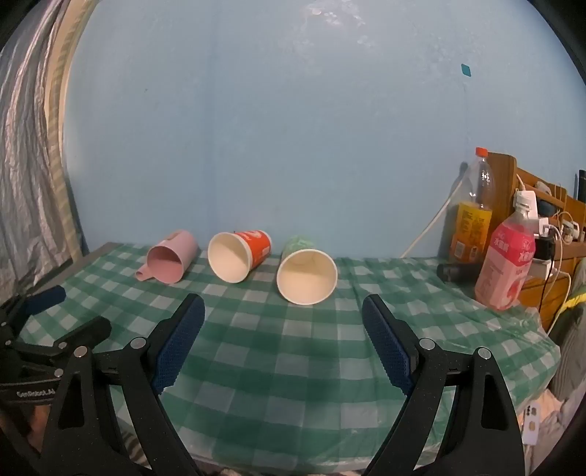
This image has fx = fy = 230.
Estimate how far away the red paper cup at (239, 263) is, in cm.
39.4
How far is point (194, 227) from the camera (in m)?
0.478
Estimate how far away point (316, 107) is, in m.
0.369
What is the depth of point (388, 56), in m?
0.310
